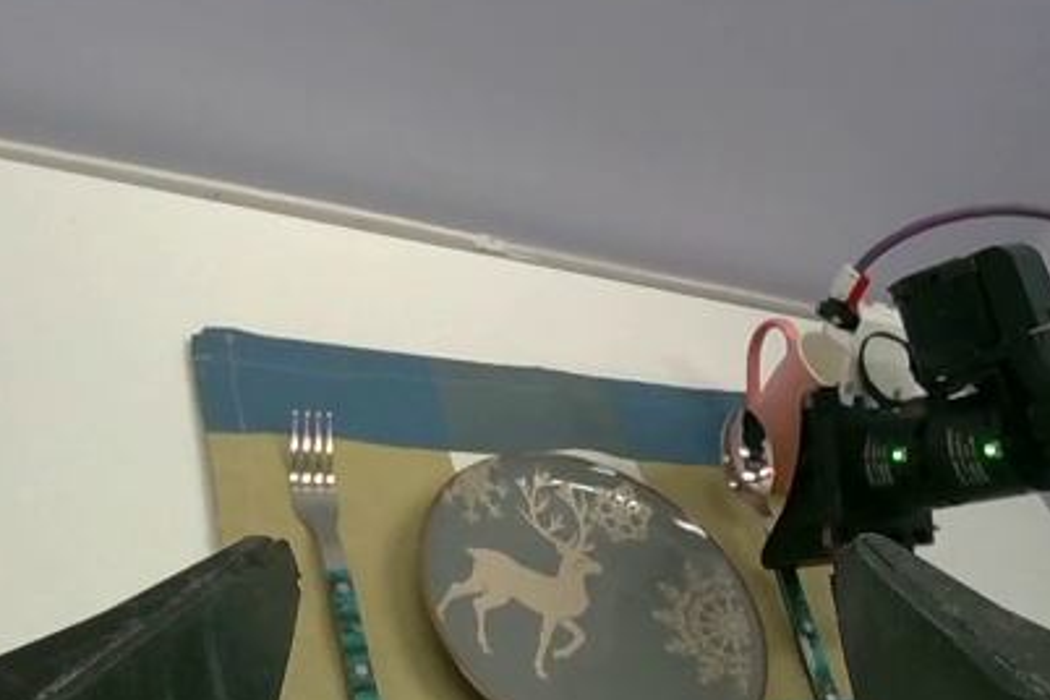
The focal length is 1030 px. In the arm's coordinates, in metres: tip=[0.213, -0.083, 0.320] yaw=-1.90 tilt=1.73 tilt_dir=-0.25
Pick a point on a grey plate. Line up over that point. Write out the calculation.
Grey plate: at (617, 646)
Going straight down, the gripper lands: below the image
Offset right in the image ~ 0.157 m
Offset up in the image ~ 0.251 m
Image right, in the arm's axes = (cos(yaw), sin(yaw)) = (cos(-1.90), sin(-1.90)) = (-0.323, -0.946)
Image up, in the arm's axes = (-sin(yaw), cos(yaw)) = (0.946, -0.323)
Move = offset right * image right + offset up * image up = 0.157 * (-0.323, -0.946) + 0.251 * (0.946, -0.323) = (0.187, -0.230) m
New position = tip + move = (0.213, -0.083) + (0.187, -0.230) = (0.400, -0.313) m
Length of the move = sqrt(0.187**2 + (-0.230)**2) = 0.296 m
Lined up before the move (within 0.02 m)? 0.296 >= 0.02, so no
